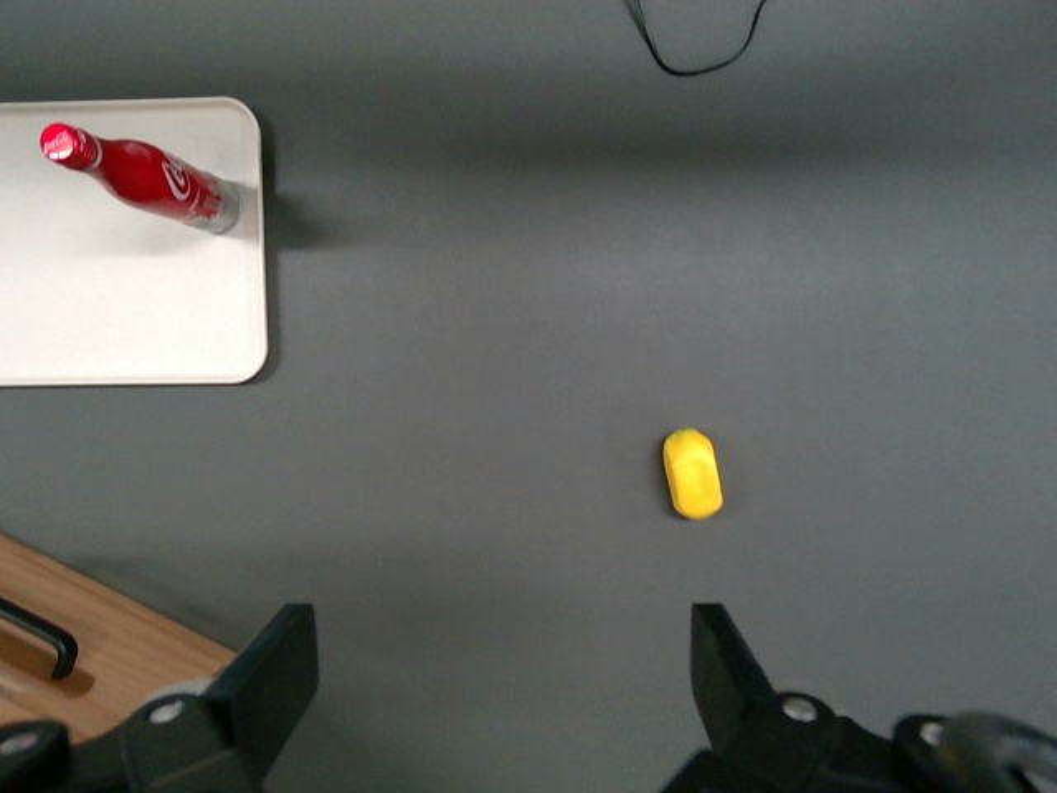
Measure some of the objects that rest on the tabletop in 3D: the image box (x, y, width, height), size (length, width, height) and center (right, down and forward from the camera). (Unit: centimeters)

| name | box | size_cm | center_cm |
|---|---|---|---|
| yellow computer mouse | [662, 428, 61, 91] | [7.9, 4.4, 4.9] | [14.6, 6.9, 57.9] |

